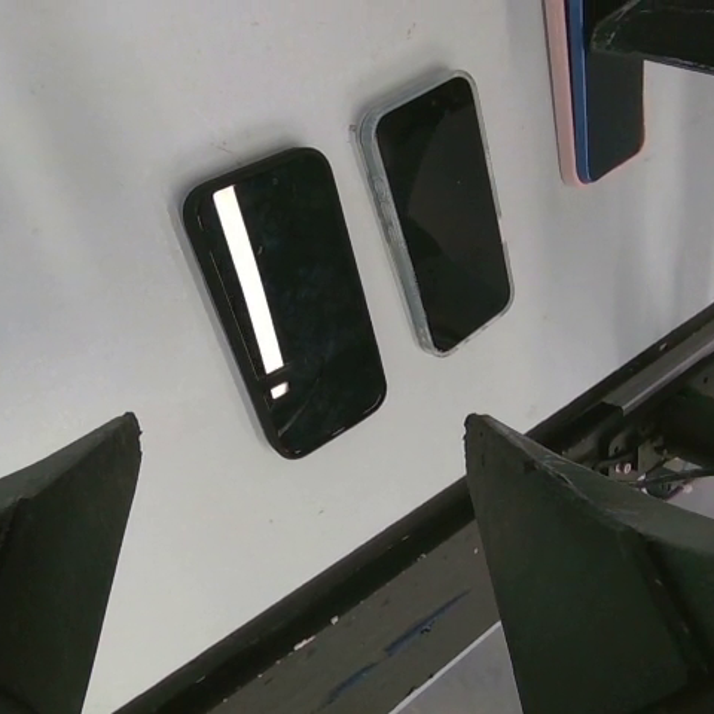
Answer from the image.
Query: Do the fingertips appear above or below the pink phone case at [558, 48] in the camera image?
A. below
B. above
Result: A
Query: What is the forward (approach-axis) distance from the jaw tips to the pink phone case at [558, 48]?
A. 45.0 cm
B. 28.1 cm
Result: B
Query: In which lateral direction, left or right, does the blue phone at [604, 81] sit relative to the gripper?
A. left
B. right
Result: B
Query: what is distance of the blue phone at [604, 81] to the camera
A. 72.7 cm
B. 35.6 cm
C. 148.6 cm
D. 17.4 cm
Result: B
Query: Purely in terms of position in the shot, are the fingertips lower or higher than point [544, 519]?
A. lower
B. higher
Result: B
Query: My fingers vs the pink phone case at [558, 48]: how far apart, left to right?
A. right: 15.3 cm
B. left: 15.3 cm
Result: A
